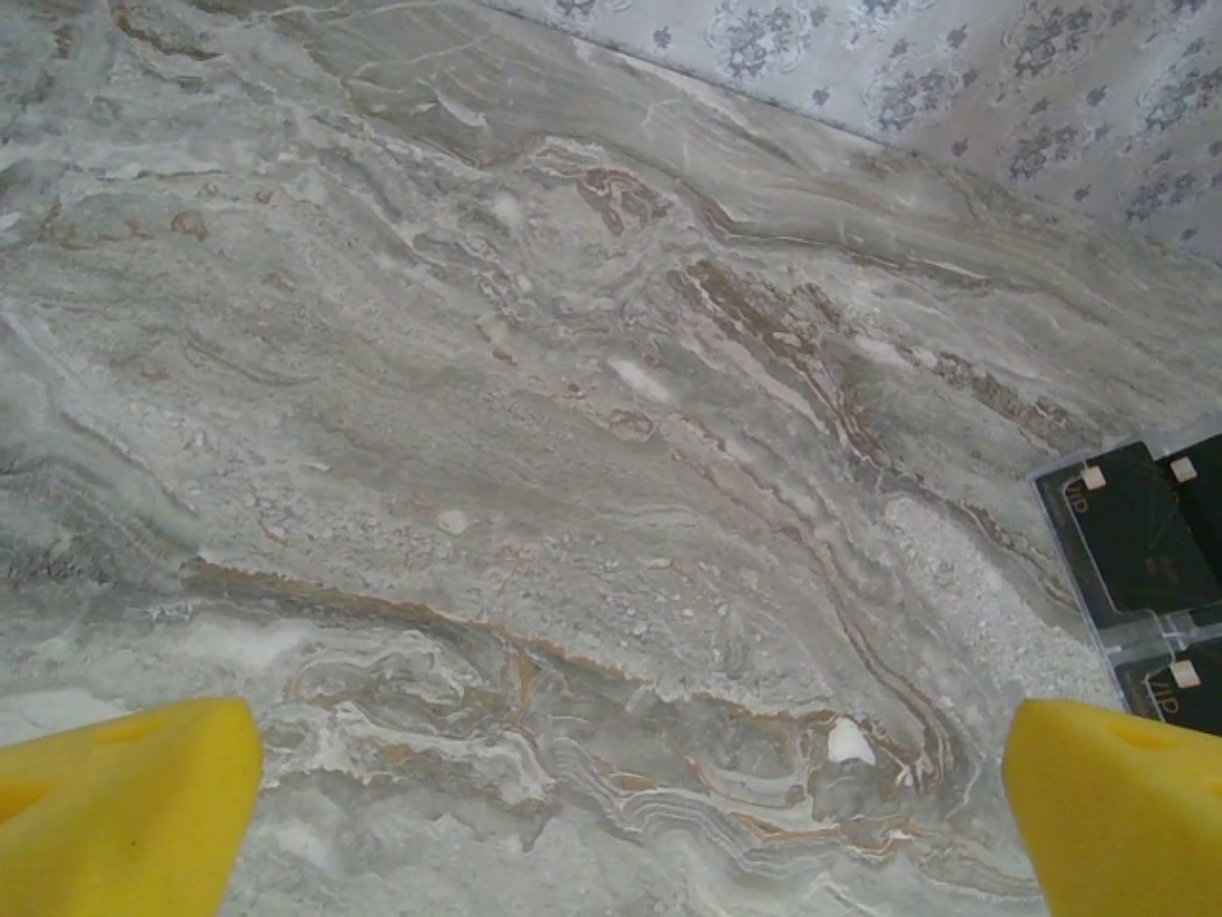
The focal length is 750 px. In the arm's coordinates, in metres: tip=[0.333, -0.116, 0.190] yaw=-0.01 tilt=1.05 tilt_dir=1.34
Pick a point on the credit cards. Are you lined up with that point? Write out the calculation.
Credit cards: at (1142, 535)
Going straight down, the gripper lands at: (433, 852)
Offset right in the picture: about 0.323 m
Offset up in the picture: about 0.144 m
Picture right, in the arm's axes = (cos(yaw), sin(yaw)) = (cos(-0.01), sin(-0.01)) = (1.000, -0.010)
Picture up, in the arm's axes = (-sin(yaw), cos(yaw)) = (0.010, 1.000)
Move = offset right * picture right + offset up * picture up = 0.323 * (1.000, -0.010) + 0.144 * (0.010, 1.000) = (0.324, 0.141) m
Goal = tip + move = (0.333, -0.116) + (0.324, 0.141) = (0.657, 0.025) m
Length of the move = sqrt(0.324^2 + 0.141^2) = 0.353 m
Lined up (within 0.02 m)? 0.353 >= 0.02, so no
